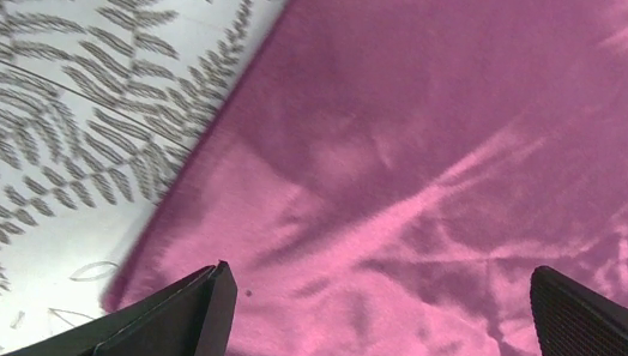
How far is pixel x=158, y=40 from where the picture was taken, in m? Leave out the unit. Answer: 0.149
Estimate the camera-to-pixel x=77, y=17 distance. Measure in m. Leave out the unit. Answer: 0.140
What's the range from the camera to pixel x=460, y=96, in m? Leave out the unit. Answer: 0.196
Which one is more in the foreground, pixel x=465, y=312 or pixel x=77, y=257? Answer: pixel x=77, y=257
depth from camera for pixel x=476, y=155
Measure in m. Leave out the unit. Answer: 0.210
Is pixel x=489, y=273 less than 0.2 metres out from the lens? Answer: No.
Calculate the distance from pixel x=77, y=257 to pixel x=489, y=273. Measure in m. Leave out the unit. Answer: 0.176
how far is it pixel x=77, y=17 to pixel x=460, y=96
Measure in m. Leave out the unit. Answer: 0.129
